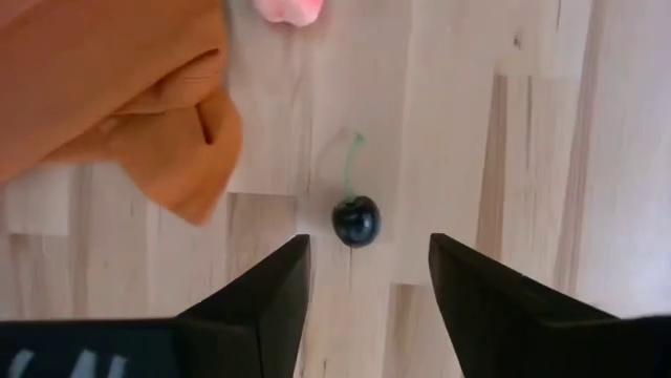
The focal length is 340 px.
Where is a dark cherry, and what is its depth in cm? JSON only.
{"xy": [354, 216], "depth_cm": 16.4}
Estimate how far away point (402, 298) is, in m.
0.19
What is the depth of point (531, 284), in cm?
7.1
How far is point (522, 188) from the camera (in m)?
0.18
